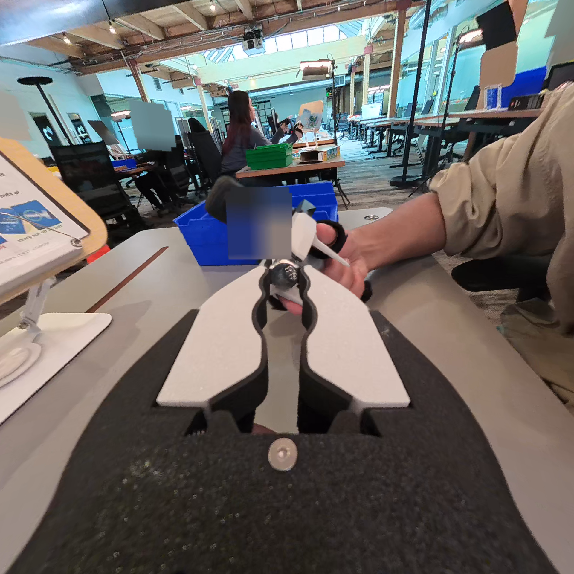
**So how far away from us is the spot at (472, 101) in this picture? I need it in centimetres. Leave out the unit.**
326.4

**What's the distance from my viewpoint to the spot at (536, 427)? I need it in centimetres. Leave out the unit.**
19.1

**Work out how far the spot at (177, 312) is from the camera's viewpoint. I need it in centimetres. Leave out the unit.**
37.9

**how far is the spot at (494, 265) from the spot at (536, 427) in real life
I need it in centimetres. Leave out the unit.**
32.2

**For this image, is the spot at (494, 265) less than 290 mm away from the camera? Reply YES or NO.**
NO

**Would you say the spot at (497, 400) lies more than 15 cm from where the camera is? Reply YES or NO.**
YES

